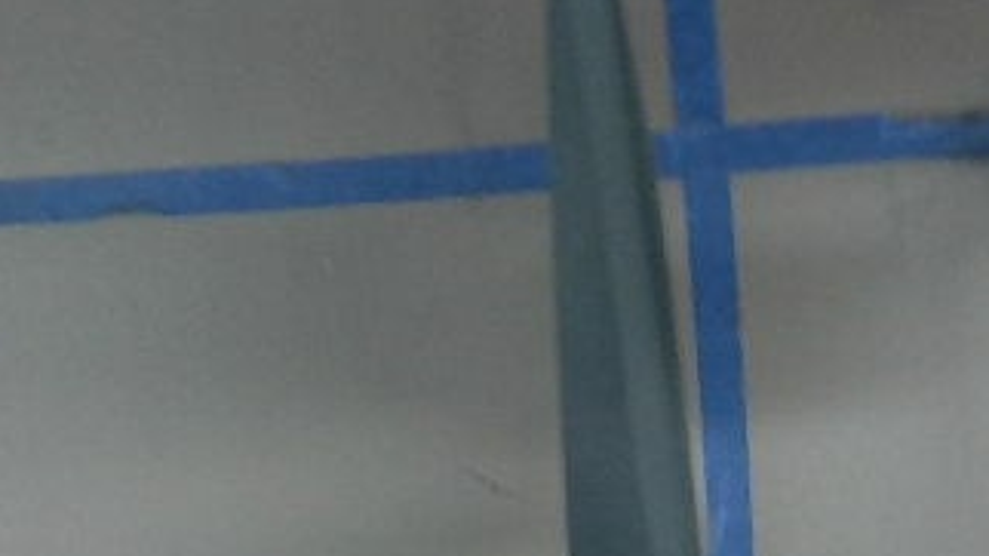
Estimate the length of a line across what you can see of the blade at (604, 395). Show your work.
True size ≈ 1.3 cm
Opposite edges: (563, 401), (679, 386)
Apparent size = √((679 − 563)² + (401 − 386)²) = 117 px
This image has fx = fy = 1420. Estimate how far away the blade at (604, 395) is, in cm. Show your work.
Distance = focal length × true size / apparent size = 1420 × 1.3 / 117 = 15.8 cm
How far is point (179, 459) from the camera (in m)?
0.331
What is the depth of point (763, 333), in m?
0.305
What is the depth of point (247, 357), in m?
0.323
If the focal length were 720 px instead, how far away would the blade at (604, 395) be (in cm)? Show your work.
Distance = focal length × true size / apparent size = 720 × 1.3 / 117 = 8.0 cm
